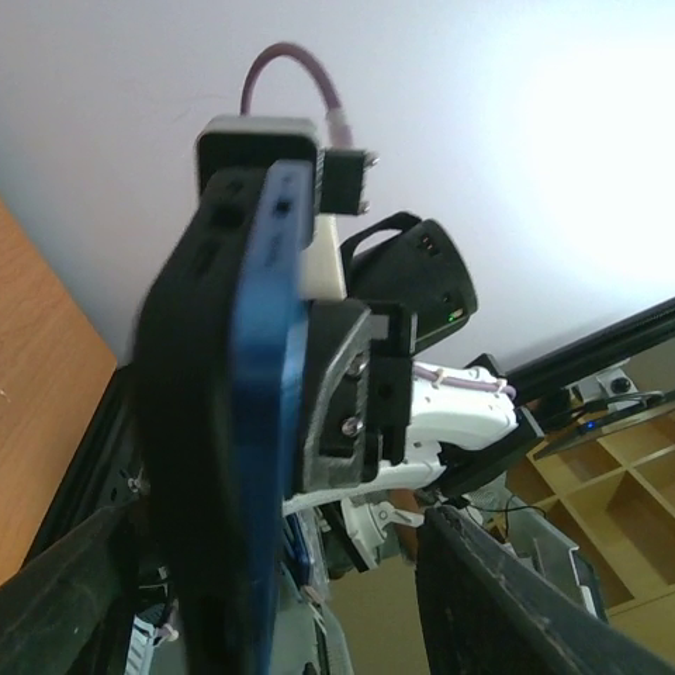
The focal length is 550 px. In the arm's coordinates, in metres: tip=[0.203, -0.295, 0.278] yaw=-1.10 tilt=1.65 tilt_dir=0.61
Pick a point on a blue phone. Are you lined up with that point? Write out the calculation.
Blue phone: pixel (269, 319)
Spot straight below the gripper: left of the picture
Gap right in the picture ≈ -0.037 m, after correcting for the viewing angle (in raw pixels, the point is right of the landing spot)
Gap up in the picture ≈ -0.014 m
Picture right, in the arm's axes = (cos(yaw), sin(yaw)) = (cos(-1.10), sin(-1.10)) = (0.454, -0.891)
Picture up, in the arm's axes = (-sin(yaw), cos(yaw)) = (0.891, 0.454)
Move = gap right · picture right + gap up · picture up = -0.037 · (0.454, -0.891) + (-0.014) · (0.891, 0.454) = (-0.029, 0.027) m
Goal = tip + move = (0.203, -0.295) + (-0.029, 0.027) = (0.174, -0.268) m
Length of the move = √((-0.029)² + 0.027²) = 0.040 m
Lined up (within 0.02 m)? 0.040 ≥ 0.02, so no
